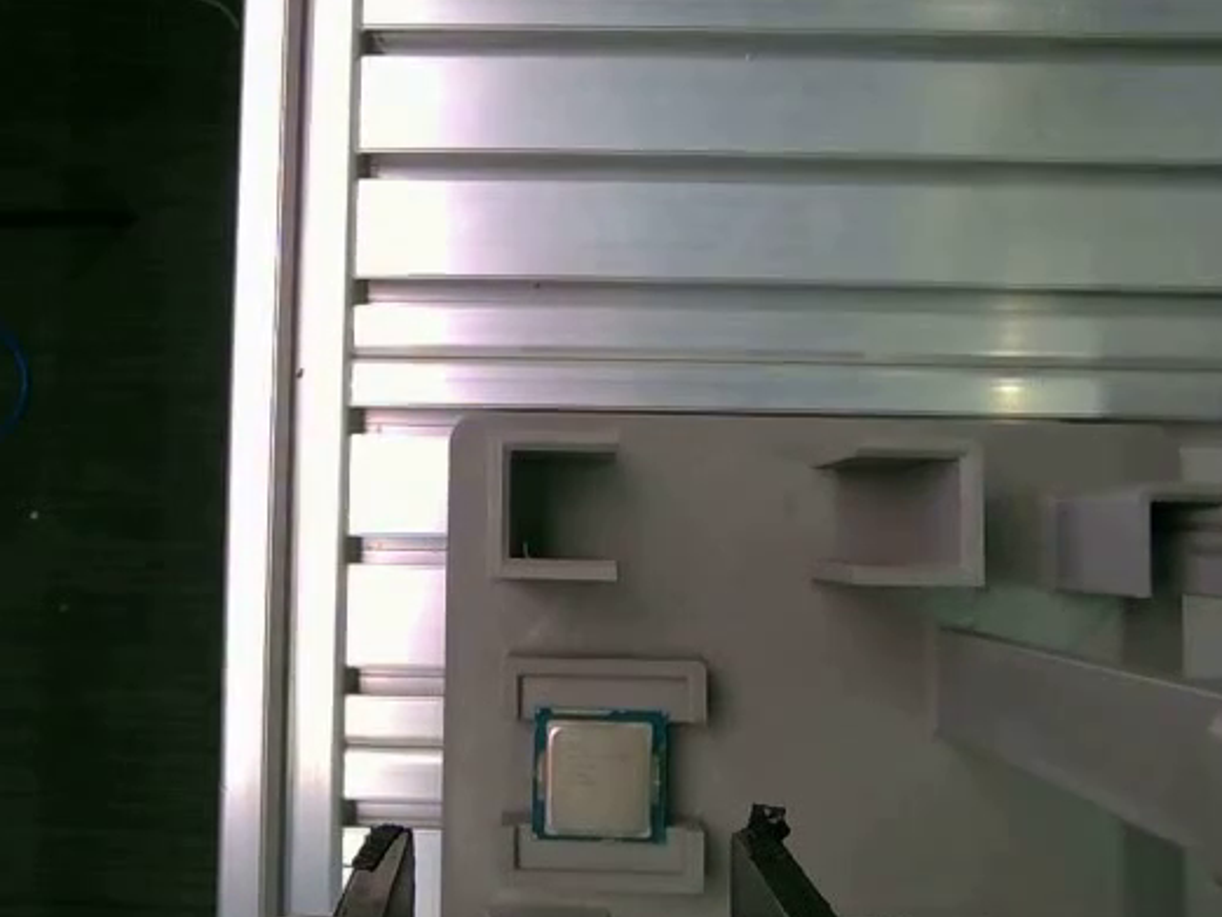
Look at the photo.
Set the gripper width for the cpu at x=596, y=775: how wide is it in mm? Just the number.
38

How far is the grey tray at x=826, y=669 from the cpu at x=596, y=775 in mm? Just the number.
75

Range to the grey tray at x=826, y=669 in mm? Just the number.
274

